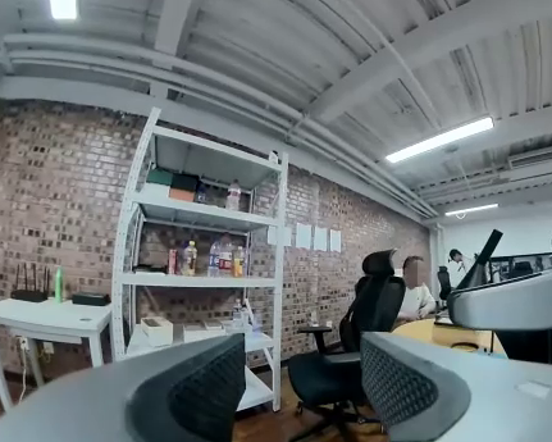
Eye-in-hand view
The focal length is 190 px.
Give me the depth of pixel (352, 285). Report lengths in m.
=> 2.582 meters
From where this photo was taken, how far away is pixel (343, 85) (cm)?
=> 161.8 centimeters
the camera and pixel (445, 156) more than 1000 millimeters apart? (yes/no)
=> yes
